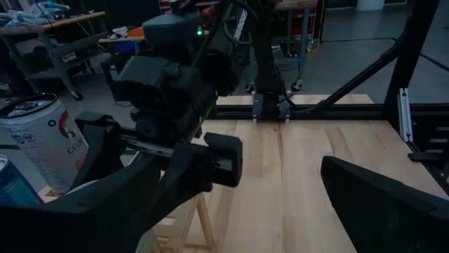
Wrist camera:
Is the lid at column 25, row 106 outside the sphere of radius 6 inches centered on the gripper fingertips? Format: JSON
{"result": true}

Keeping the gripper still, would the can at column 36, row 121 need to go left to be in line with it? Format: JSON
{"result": false}

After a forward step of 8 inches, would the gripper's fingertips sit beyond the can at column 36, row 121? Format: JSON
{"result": true}

